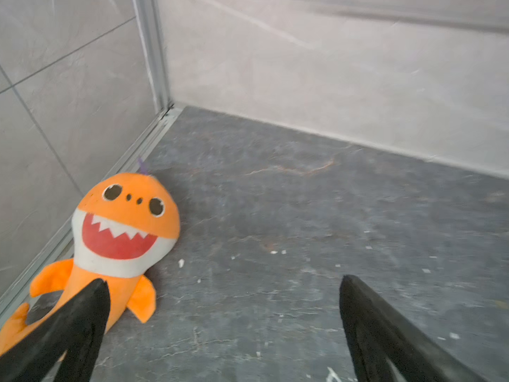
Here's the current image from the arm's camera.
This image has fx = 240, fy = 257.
the orange shark plush seen at (125, 226) distance along gripper axis	6 inches
the orange shark plush seen at (125, 226) horizontal side vs hand	left
